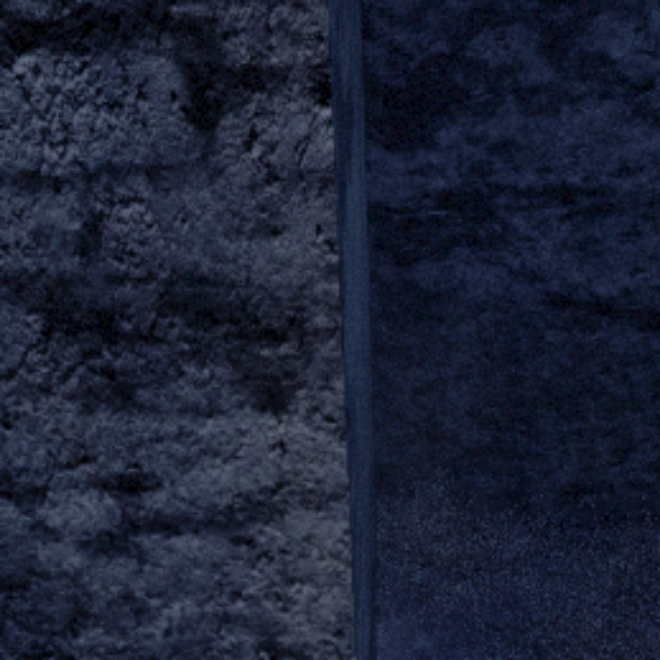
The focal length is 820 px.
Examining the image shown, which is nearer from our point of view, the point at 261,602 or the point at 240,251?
the point at 240,251

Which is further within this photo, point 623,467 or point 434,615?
point 623,467

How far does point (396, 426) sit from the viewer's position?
424cm

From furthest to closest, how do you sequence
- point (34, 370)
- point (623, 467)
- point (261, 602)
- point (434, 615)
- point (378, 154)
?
point (623, 467) > point (434, 615) > point (378, 154) > point (261, 602) > point (34, 370)

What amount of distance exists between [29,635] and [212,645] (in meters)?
0.40

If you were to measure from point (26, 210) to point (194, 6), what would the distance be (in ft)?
1.50

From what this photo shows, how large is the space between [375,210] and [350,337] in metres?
2.16

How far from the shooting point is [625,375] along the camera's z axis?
159 inches

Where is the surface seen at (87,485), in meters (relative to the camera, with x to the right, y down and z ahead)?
(-0.48, 0.30, 1.56)

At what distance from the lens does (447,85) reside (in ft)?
11.7

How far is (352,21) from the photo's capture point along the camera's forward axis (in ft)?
7.71

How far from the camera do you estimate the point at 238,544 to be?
1.59 m

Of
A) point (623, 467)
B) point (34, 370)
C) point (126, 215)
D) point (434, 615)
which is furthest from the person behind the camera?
point (623, 467)

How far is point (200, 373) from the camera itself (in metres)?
1.46

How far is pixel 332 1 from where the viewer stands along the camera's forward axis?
1345 millimetres

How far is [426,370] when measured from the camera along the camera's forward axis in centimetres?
411

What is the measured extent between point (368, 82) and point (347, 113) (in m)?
1.84

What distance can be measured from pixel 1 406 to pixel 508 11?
280cm

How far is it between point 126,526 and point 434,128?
258 cm

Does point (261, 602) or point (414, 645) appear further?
point (414, 645)

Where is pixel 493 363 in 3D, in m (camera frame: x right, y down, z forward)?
(0.75, 0.14, 4.07)

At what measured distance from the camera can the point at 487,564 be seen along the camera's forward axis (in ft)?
13.8

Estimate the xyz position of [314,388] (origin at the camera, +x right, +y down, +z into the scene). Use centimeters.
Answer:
(-4, 10, 145)
